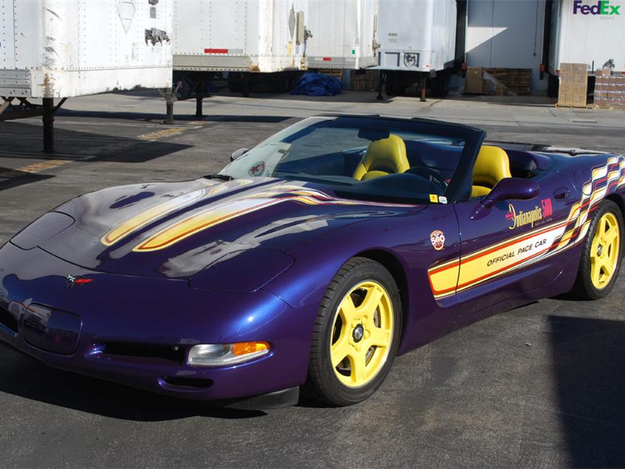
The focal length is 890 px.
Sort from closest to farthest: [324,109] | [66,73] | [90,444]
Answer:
[90,444] → [66,73] → [324,109]

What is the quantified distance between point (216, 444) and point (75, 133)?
13.7 meters

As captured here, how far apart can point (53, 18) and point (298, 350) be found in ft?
21.0

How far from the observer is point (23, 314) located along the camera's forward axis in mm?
3785

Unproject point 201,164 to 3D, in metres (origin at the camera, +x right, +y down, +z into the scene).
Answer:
(-1.61, -1.01, 12.87)

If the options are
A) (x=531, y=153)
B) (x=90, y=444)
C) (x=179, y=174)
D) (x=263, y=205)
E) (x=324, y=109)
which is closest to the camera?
(x=90, y=444)

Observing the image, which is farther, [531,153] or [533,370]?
[531,153]

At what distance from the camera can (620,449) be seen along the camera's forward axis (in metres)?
3.70

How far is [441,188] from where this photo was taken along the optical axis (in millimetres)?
4848

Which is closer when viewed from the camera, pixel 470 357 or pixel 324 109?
pixel 470 357

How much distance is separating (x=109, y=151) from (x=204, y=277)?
11.0 metres

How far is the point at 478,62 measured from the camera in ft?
105

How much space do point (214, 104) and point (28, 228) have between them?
20.4 meters

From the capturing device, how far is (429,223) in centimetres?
445

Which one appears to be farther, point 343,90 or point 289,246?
point 343,90

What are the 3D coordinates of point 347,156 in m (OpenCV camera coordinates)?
(0.21, -0.48, 5.44)

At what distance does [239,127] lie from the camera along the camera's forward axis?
18491mm

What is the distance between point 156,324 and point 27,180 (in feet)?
26.2

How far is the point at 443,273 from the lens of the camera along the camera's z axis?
4.47 meters

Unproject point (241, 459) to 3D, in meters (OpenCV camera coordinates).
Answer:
(-0.28, 0.88, 3.49)

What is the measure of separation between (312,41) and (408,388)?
1833cm

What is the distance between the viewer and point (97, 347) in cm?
357

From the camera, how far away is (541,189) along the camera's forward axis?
17.7ft
